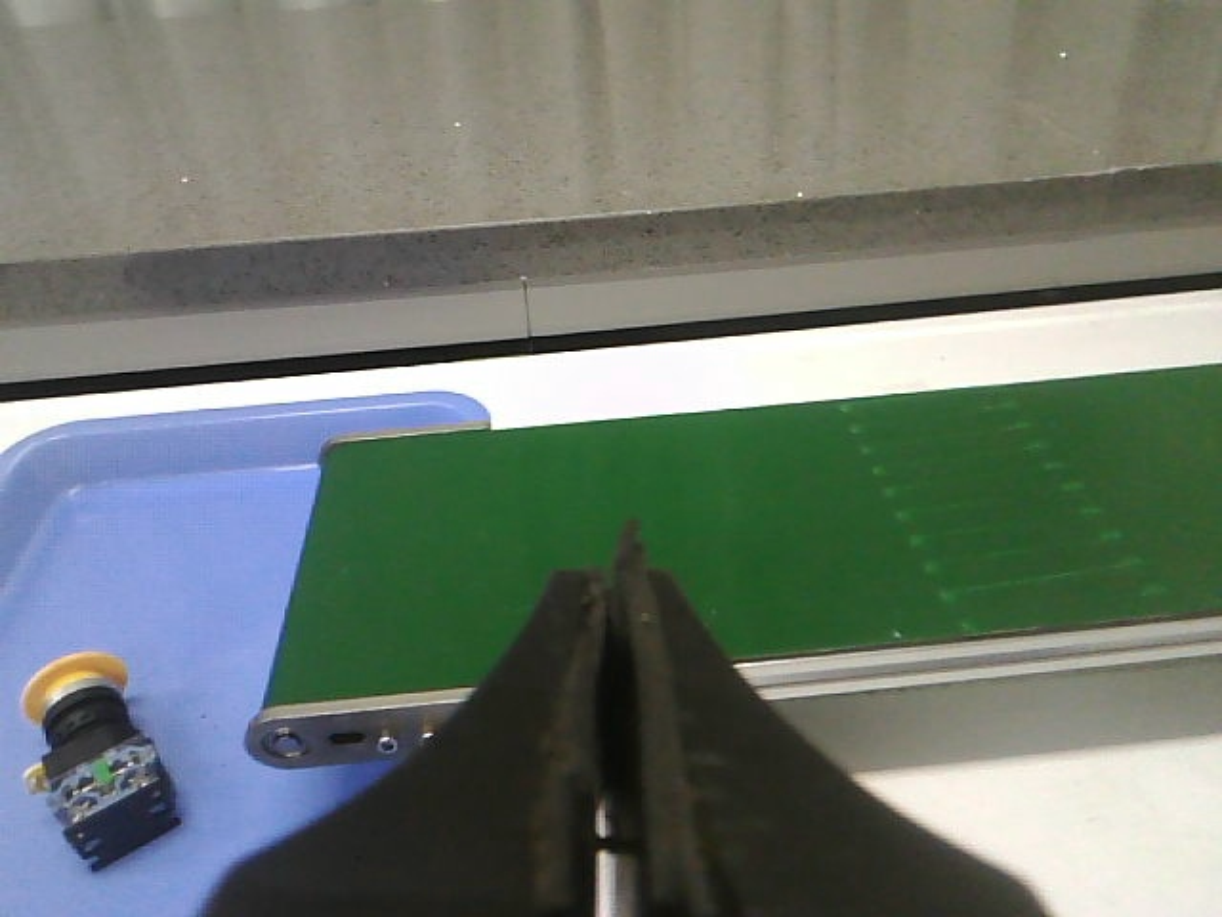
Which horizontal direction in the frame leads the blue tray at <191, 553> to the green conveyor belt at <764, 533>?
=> right
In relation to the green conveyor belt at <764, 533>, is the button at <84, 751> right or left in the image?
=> left
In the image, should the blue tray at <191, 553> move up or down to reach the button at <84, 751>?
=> down
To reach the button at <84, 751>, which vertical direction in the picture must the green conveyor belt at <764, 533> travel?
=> down
